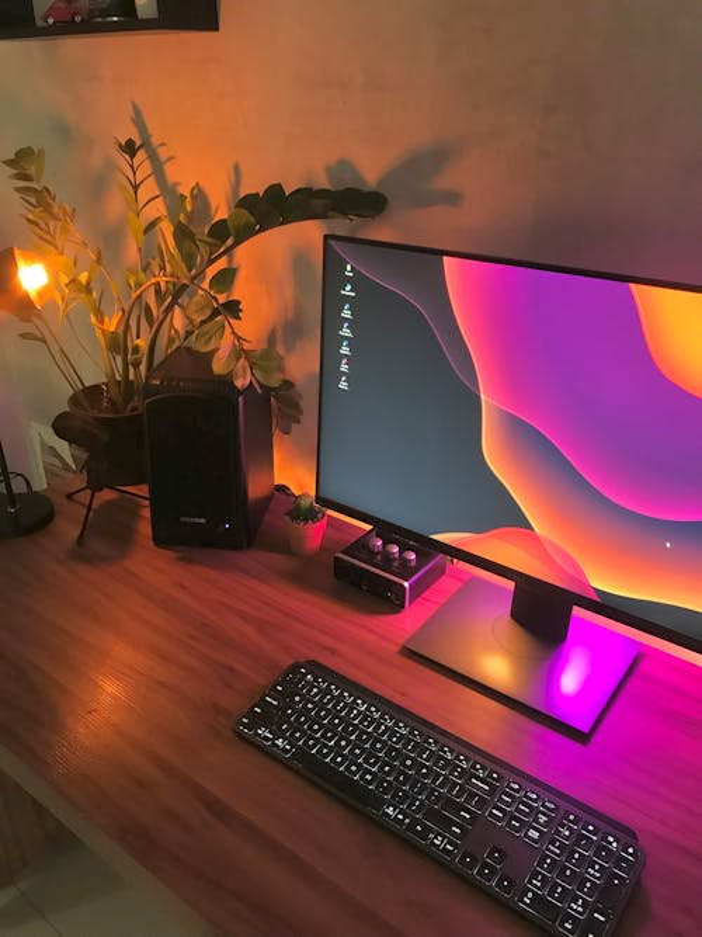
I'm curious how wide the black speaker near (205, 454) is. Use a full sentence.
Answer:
From the image, the width of the black speaker near (205, 454) is estimated at 0.5 feet.
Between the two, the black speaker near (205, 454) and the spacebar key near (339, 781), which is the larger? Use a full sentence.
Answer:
Taking the black speaker near (205, 454) and the spacebar key near (339, 781) at their real sizes, the bigger is the black speaker.
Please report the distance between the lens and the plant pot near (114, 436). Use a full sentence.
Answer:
From the lens, the plant pot near (114, 436) is about 5.7 feet away.
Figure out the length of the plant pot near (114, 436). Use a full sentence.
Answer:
The object referred to as the plant pot near (114, 436) is roughly 0.5 feet long.
